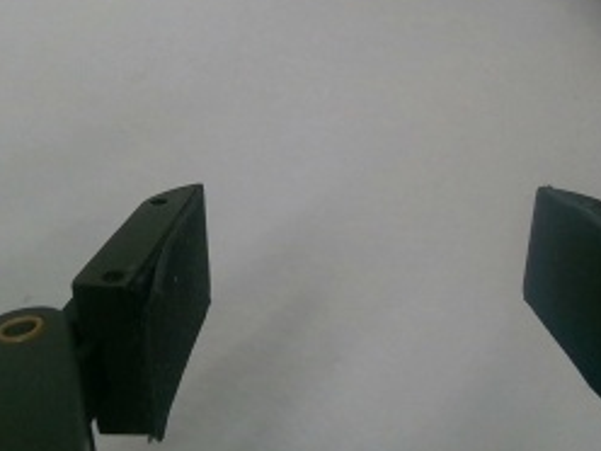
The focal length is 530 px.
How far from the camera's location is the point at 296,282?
0.168m

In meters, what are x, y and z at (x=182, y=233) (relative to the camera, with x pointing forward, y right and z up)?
(0.090, -0.020, -0.001)

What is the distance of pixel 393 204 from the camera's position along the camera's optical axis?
19.3 centimetres

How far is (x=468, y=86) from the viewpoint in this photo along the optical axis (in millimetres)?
237

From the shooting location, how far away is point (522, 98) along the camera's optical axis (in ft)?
0.795

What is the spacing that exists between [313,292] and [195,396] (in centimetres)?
4.8

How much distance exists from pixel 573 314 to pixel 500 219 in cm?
11.6

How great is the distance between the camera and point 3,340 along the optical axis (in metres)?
0.069

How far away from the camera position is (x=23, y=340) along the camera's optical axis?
6.9 centimetres

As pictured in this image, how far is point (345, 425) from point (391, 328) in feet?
0.112

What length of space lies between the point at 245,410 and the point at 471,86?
0.174 meters

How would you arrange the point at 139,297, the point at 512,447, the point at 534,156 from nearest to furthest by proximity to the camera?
the point at 139,297 < the point at 512,447 < the point at 534,156

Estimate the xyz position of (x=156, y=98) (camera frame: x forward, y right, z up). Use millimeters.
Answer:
(191, -52, 46)

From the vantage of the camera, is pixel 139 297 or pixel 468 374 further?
pixel 468 374

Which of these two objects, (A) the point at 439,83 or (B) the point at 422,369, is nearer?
(B) the point at 422,369

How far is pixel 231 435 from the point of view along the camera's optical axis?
141 millimetres

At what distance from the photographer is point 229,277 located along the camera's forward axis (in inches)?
6.43

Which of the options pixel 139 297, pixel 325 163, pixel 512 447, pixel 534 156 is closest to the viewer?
pixel 139 297

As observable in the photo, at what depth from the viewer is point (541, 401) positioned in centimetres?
16.7

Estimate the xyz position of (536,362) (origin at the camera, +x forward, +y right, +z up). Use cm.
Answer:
(17.4, 7.9, -4.6)

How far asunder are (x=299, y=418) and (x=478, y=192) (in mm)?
113

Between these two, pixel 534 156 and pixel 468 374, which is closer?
pixel 468 374

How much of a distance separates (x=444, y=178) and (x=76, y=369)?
168mm
